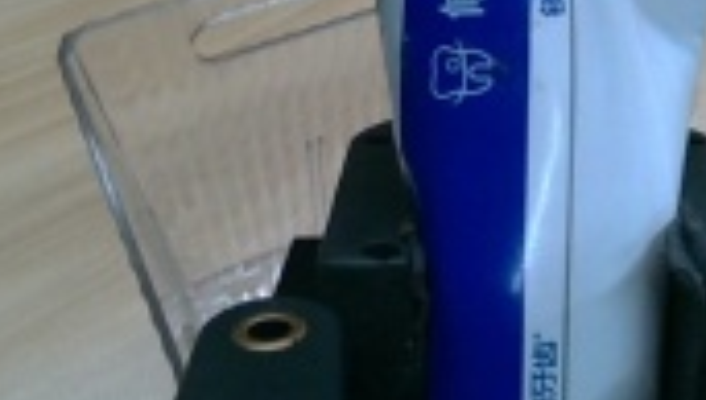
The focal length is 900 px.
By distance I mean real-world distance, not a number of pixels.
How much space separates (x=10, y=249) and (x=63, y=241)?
16 millimetres

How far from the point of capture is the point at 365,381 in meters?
0.08

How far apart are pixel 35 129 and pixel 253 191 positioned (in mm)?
101

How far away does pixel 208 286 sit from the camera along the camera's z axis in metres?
0.28

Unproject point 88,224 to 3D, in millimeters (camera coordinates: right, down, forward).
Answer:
(-85, 8, 301)

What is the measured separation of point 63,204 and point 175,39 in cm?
12.1

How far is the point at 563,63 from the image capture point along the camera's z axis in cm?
7.8

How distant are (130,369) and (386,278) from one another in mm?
214

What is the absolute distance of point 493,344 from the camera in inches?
3.11

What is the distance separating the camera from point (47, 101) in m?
0.33

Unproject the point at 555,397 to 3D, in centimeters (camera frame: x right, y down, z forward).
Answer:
(1.8, 1.7, 7.9)

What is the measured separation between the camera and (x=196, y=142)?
23.4cm

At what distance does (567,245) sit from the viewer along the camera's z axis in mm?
79

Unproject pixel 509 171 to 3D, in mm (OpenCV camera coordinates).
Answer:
(14, -3, 79)

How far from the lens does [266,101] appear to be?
233 millimetres

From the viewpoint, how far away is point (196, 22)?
0.20 meters
